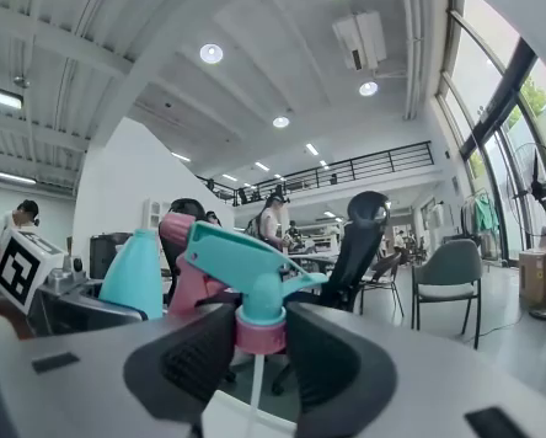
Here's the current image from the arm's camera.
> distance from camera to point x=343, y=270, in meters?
I'd say 0.815 m.
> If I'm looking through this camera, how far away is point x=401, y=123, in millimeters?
About 4222 mm.
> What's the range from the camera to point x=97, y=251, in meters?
1.862 m from the camera.
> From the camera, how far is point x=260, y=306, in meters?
The camera is 0.102 m from point x=260, y=306.
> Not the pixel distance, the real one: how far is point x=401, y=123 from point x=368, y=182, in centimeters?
I get 191.6 cm.
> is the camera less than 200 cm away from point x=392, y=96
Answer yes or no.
no
